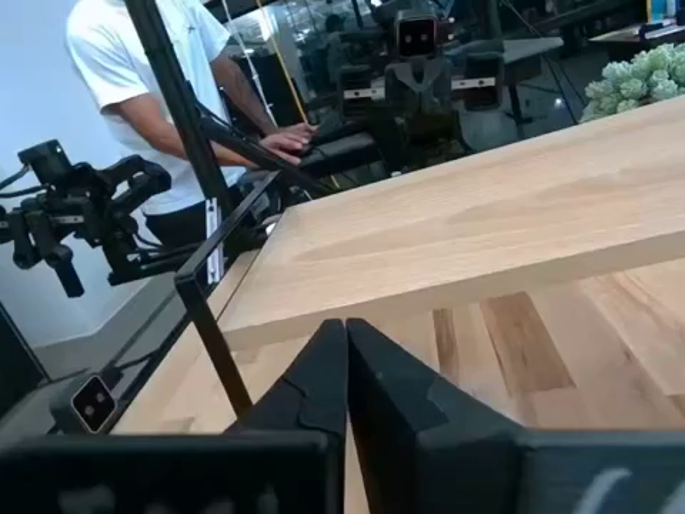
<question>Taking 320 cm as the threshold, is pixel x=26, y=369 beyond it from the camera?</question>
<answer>No.</answer>
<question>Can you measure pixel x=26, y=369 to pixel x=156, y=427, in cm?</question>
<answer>Approx. 269.5 cm.</answer>
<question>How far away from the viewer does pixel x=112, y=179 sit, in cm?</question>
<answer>Approx. 81.9 cm.</answer>
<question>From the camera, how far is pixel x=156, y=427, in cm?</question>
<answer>Approx. 41.3 cm.</answer>
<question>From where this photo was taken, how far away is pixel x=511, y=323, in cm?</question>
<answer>Approx. 40.5 cm.</answer>
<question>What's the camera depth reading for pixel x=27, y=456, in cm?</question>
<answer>Approx. 3.3 cm.</answer>
